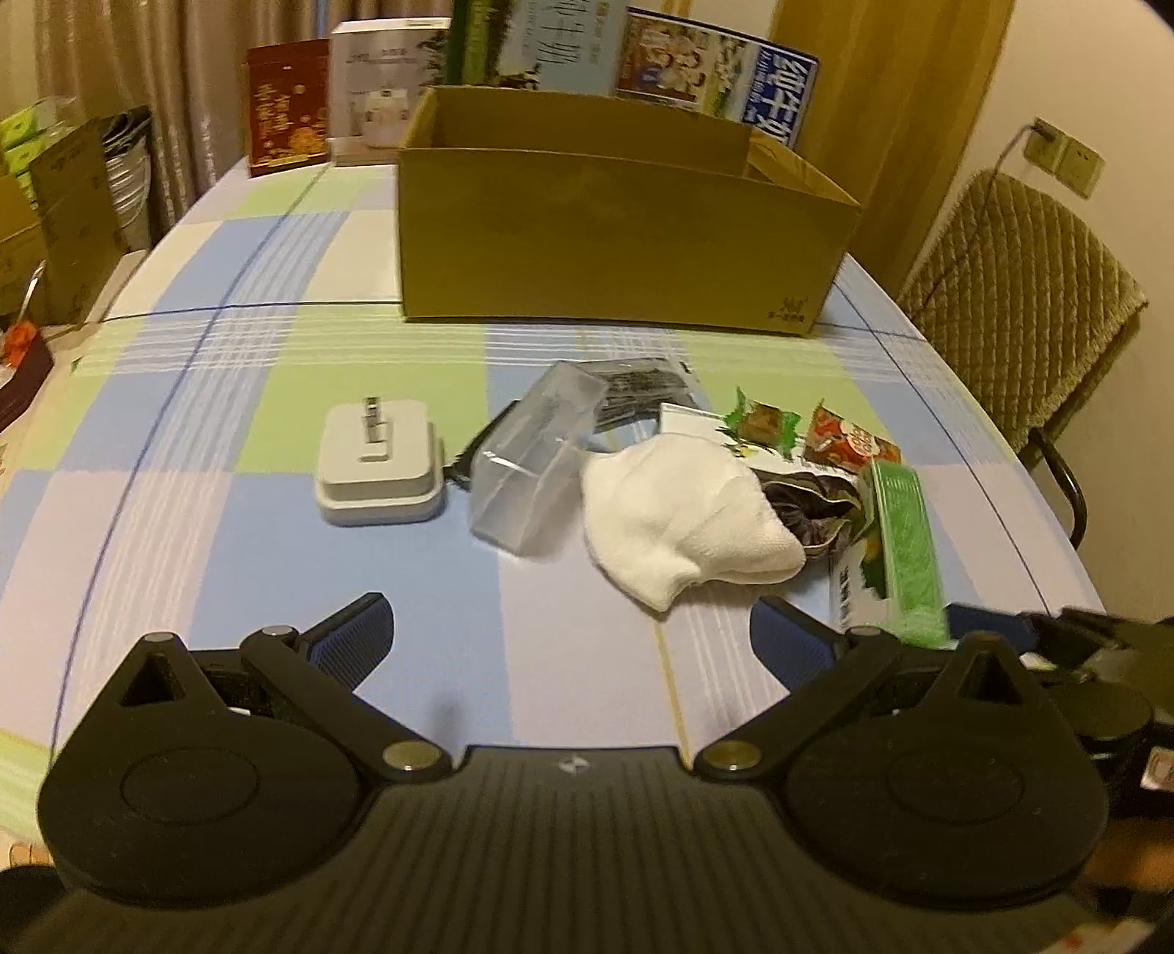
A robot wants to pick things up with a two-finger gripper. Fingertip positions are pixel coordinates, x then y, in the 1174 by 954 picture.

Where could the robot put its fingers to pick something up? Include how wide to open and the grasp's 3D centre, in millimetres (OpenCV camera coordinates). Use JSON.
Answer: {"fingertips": [[477, 422], [612, 509]], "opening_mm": 83, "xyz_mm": [-16, -1, 265]}

